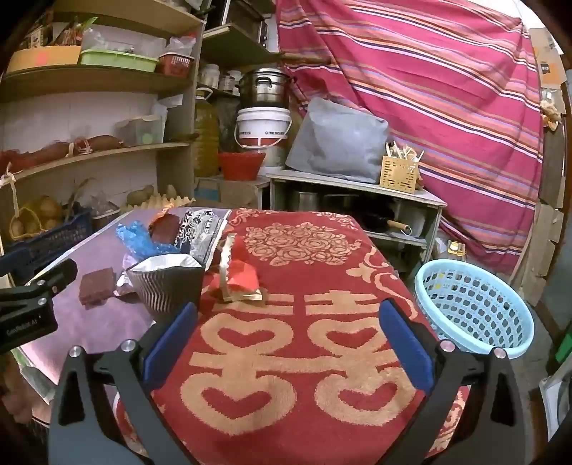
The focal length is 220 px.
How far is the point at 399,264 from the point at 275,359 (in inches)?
40.86

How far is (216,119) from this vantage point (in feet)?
3.362

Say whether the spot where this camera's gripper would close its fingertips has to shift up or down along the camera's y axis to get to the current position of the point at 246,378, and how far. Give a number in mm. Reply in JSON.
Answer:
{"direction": "down", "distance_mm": 91}

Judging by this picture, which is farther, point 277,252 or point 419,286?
point 277,252

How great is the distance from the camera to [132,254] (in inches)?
10.34

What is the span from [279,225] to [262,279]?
0.221 metres

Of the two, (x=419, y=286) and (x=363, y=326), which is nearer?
(x=363, y=326)

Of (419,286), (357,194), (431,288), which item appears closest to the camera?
(419,286)

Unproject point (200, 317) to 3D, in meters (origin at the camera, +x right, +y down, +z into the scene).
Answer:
(-0.101, 0.097, 0.230)

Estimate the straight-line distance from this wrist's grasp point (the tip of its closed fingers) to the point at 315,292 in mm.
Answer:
173

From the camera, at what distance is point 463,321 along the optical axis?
1.094ft

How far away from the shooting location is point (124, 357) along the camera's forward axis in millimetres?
54

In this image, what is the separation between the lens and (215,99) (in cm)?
105.5

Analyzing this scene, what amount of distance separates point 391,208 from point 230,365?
1.016 meters

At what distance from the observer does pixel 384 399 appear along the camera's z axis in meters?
0.139

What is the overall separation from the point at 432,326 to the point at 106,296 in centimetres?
43.6

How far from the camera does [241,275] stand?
0.845ft

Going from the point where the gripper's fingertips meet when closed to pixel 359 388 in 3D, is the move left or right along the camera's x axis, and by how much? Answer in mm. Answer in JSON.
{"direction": "right", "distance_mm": 64}

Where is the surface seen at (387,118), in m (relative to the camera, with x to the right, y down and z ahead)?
(0.535, -0.617, 0.963)

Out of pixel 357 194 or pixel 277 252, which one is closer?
pixel 277 252

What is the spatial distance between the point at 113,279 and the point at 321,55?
4.585 feet

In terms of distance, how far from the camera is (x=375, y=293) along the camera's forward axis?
0.946 feet

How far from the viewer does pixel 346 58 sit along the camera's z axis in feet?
2.983

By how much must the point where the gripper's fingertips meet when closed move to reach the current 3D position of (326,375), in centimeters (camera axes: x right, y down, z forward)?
(3.5, 9.2, 4.1)

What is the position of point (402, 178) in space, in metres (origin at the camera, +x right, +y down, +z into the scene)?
(0.458, -0.222, 0.766)

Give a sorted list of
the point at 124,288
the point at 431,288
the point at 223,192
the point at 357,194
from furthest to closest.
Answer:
the point at 357,194
the point at 223,192
the point at 431,288
the point at 124,288

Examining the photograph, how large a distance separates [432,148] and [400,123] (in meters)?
0.220
